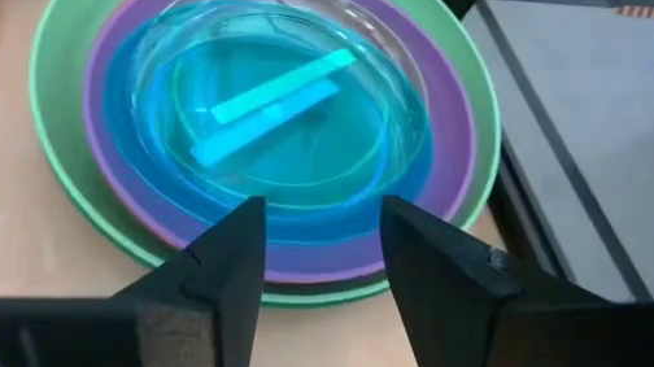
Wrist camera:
Point to a large purple plate, then give the depth in centimeters.

(104, 118), 18.5 centimeters

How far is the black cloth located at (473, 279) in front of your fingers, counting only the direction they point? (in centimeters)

not found

